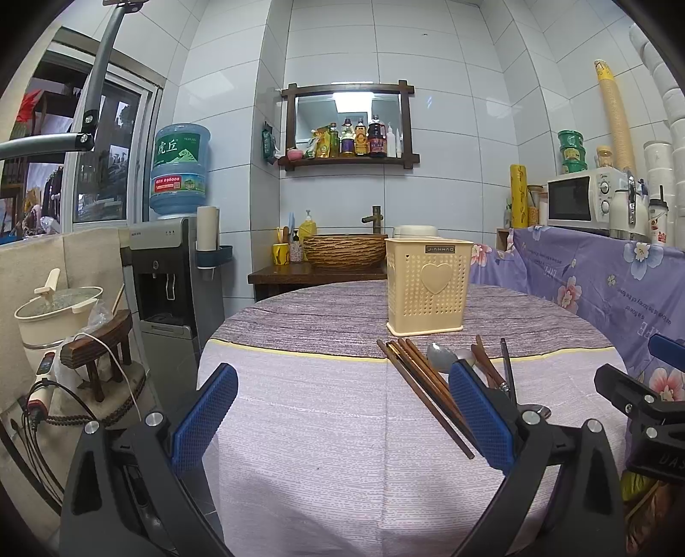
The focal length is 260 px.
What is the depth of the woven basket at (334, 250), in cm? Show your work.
Real size ≈ 14.0 cm
Opposite edges: (345, 235), (345, 269)
Size in the image = 269 - 235 = 34 px
Distance = focal length × real size / size in the image = 260 × 14.0 / 34 = 107.1 cm
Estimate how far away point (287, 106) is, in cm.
127.5
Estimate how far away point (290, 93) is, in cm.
124.5
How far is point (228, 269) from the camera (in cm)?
111.8
